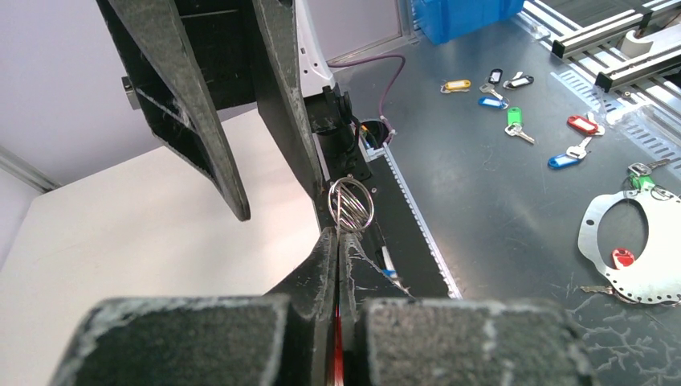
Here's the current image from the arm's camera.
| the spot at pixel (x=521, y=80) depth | 643 millimeters |
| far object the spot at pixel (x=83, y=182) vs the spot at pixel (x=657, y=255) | the spot at pixel (x=83, y=182) |
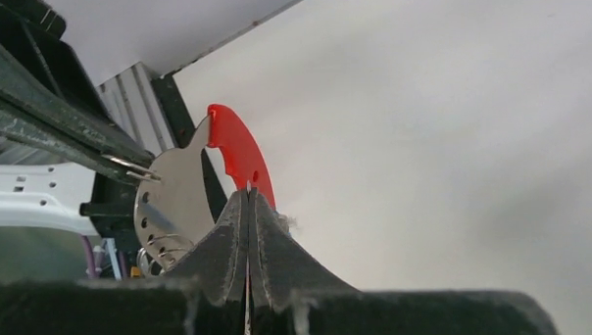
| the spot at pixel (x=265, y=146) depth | 540 millimeters |
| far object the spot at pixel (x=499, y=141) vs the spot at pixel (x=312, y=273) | the spot at pixel (x=499, y=141) |
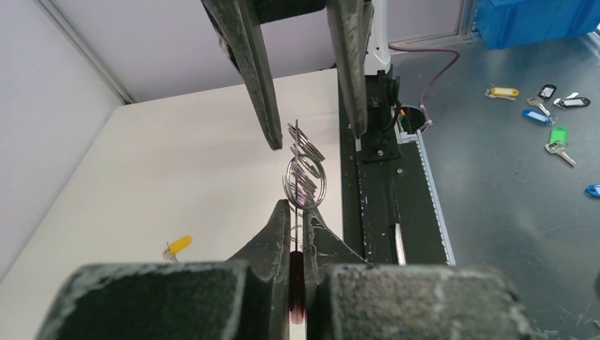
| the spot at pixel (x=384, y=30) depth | 477 millimeters |
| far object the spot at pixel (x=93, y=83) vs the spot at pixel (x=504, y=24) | the spot at pixel (x=93, y=83) |
